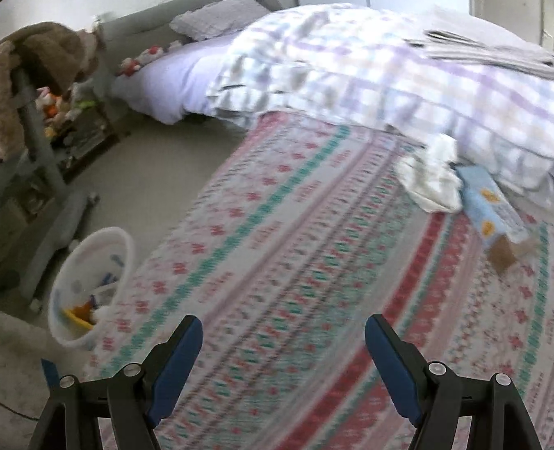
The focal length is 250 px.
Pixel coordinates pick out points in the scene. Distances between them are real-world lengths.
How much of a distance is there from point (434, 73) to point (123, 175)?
1.219 meters

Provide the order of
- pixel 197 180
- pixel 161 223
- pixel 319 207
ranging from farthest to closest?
pixel 197 180
pixel 161 223
pixel 319 207

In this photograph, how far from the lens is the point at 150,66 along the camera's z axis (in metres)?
0.890

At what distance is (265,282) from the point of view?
211 millimetres

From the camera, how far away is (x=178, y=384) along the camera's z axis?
0.073m

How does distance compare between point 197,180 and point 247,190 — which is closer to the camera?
point 247,190

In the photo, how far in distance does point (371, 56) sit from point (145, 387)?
1.229 ft

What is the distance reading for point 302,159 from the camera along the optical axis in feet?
1.016

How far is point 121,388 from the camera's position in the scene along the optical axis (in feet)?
0.175

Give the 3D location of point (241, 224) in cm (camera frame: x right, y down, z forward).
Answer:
(-3.7, 0.0, 25.9)

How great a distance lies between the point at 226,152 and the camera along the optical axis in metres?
0.936

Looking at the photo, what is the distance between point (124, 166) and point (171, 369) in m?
1.302

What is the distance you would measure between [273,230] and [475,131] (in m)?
0.250

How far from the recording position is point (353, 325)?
0.175 metres

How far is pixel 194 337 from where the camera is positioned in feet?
0.315

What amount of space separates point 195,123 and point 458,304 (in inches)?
51.95

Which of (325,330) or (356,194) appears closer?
(325,330)

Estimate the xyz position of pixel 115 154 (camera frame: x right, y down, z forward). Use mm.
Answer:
(-948, -439, 1235)

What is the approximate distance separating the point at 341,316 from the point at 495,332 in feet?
0.471

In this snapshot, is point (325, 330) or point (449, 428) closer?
point (449, 428)

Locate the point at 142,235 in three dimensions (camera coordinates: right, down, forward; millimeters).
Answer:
(-436, 24, 736)

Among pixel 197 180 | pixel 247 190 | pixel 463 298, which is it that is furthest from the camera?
pixel 197 180

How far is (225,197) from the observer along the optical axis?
29.0 centimetres
